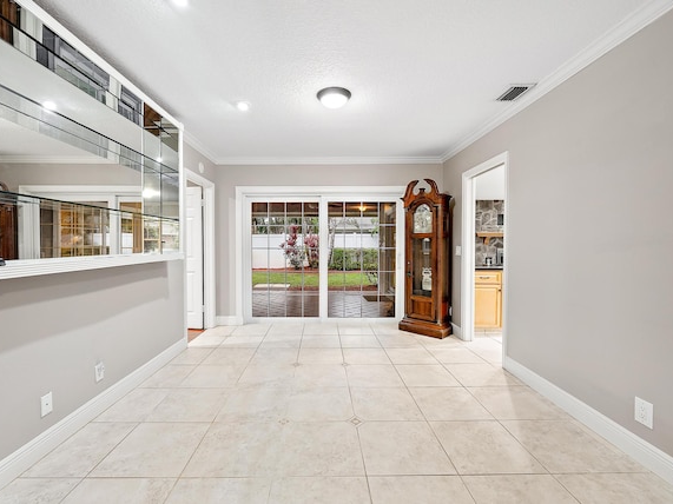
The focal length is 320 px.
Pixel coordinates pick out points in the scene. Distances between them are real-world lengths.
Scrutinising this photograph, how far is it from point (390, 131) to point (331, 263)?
82.2 inches

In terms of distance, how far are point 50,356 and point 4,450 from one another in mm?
463

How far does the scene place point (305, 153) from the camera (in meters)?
4.44

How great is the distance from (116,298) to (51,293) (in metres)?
0.56

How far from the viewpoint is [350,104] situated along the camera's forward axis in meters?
2.88

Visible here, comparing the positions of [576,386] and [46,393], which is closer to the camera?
[46,393]

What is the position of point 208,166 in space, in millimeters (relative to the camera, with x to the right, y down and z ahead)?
(-1768, -1172, 4304)

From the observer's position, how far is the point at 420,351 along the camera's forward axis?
3645mm

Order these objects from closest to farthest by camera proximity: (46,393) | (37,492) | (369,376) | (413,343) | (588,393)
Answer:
(37,492) → (46,393) → (588,393) → (369,376) → (413,343)

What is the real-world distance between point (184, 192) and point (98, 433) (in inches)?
81.7

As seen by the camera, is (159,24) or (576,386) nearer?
(159,24)

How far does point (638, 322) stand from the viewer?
1853 millimetres

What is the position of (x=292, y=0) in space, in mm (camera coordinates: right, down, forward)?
(-228, -1299, 1641)

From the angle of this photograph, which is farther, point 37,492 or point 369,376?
point 369,376

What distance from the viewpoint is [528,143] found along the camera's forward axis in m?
2.79

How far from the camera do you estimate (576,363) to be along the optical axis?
7.52 feet

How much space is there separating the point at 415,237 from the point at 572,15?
2.88 metres

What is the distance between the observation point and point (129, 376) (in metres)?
2.50

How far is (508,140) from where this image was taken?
10.1 ft

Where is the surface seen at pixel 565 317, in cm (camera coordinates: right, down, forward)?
(166, 48, 240)

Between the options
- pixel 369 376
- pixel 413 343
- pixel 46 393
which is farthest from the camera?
pixel 413 343

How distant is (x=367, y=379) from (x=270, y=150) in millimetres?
3095

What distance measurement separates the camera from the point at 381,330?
450 centimetres
